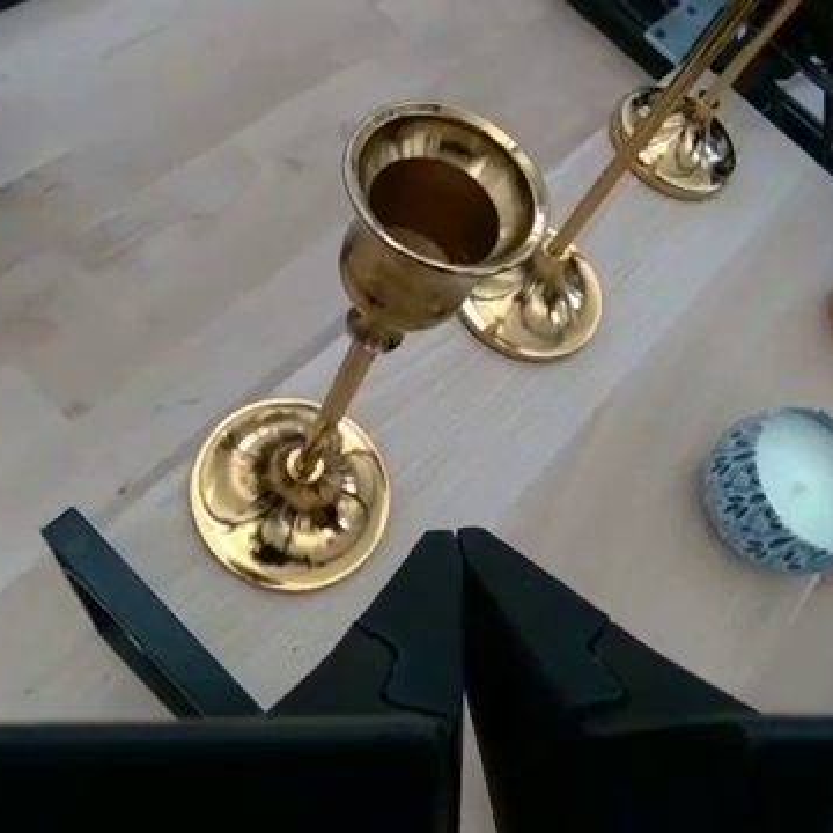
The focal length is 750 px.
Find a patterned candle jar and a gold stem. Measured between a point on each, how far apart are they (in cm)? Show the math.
Patterned candle jar: at (797, 482), depth ≈ 27.4 cm
Gold stem: at (575, 223), depth ≈ 27.3 cm
Difference across the image ≈ 12.6 cm
Depth difference = 27.4 − 27.3 = 0.1 cm
Straight-line distance = √(difference across the image² + depth difference²) = √(12.6² + 0.1²) = 12.6 cm
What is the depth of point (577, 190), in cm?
35.0
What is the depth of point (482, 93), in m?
0.570
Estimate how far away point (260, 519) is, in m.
0.243
